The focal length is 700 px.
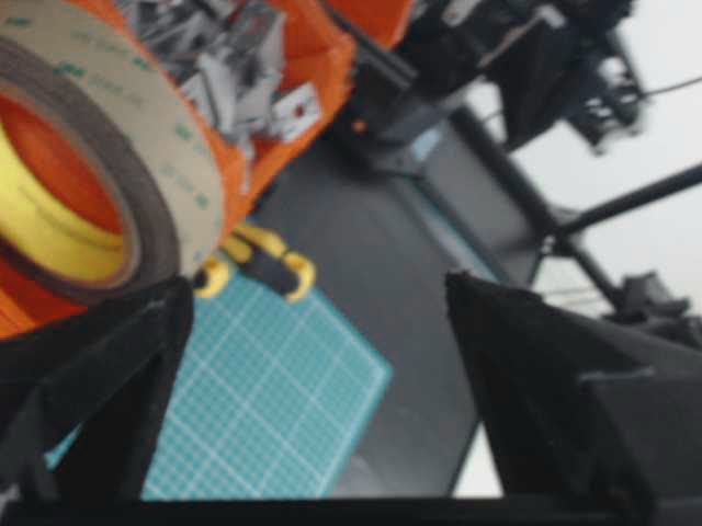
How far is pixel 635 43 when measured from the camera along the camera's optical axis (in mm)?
1584

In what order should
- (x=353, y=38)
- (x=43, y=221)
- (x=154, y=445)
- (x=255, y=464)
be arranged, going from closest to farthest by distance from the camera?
(x=154, y=445) < (x=43, y=221) < (x=353, y=38) < (x=255, y=464)

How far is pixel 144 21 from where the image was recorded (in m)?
0.309

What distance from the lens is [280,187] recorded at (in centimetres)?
68.6

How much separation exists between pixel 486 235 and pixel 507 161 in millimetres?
119

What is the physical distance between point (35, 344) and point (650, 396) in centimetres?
9.0

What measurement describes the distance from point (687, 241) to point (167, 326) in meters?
1.967

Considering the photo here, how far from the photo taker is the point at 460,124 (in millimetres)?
920

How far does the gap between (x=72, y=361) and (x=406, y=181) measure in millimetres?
729

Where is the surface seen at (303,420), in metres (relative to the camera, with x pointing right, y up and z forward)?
(-0.031, -0.144, 0.620)

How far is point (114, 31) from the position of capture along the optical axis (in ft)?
0.691

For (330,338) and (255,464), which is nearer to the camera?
(255,464)

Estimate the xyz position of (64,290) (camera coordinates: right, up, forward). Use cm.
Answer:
(-10.7, -1.3, 27.2)

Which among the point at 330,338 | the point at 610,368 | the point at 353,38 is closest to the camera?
the point at 610,368

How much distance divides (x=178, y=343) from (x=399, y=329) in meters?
0.593

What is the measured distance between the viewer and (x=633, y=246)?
1.920 m

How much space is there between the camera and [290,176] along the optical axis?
700 millimetres

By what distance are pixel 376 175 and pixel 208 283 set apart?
0.429 meters

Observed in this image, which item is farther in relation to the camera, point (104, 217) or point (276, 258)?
point (276, 258)

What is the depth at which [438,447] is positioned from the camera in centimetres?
71.5

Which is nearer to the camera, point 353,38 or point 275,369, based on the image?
point 353,38

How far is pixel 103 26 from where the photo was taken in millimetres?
209

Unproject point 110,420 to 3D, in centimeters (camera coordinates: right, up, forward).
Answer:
(-4.3, -3.1, 13.2)
